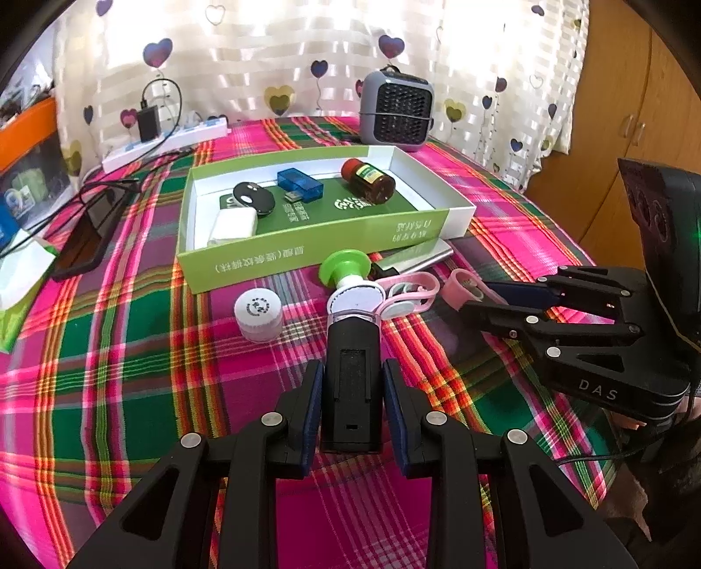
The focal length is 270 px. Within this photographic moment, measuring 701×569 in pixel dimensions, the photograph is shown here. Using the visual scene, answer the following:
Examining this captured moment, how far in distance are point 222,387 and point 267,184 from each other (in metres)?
0.213

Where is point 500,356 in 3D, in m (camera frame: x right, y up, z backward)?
(0.101, -0.039, -0.158)

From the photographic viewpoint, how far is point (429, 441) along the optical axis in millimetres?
71

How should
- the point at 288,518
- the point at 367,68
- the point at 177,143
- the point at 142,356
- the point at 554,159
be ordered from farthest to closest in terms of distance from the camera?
the point at 554,159 → the point at 367,68 → the point at 177,143 → the point at 142,356 → the point at 288,518

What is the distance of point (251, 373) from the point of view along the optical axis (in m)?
0.134

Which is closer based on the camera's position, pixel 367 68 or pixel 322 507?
pixel 322 507

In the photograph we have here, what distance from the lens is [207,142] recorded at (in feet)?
1.200

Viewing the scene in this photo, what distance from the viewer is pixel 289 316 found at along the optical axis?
161mm

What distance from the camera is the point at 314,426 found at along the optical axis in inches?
3.41

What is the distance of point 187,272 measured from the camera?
5.70 inches

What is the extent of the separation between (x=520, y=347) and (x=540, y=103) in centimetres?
93.1

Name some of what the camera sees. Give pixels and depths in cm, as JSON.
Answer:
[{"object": "green box", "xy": [246, 263], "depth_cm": 16.1}]

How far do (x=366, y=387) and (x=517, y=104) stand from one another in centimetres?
101.0

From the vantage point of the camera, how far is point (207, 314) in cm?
15.4

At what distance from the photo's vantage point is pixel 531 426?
12.6 cm

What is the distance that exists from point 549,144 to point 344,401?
3.596ft

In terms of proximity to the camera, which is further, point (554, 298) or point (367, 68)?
point (367, 68)

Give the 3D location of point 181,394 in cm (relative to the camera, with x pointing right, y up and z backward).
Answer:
(-9.1, -5.2, -11.8)
